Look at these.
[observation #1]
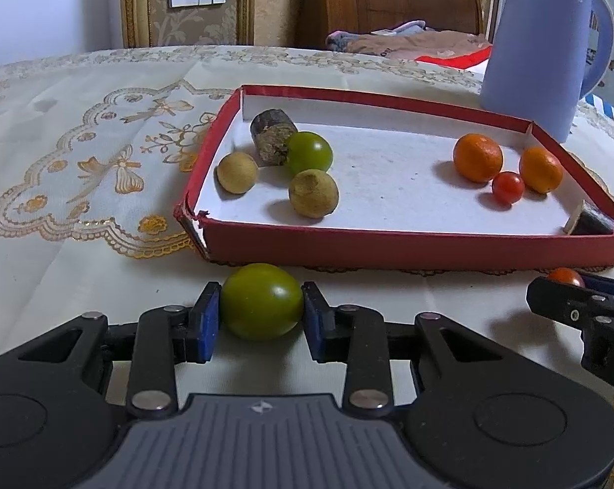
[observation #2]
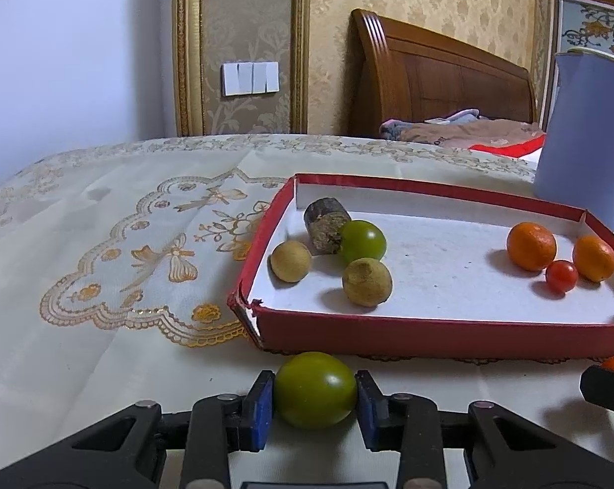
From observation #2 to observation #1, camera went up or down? down
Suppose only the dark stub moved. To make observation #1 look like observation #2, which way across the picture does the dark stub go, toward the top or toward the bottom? toward the bottom
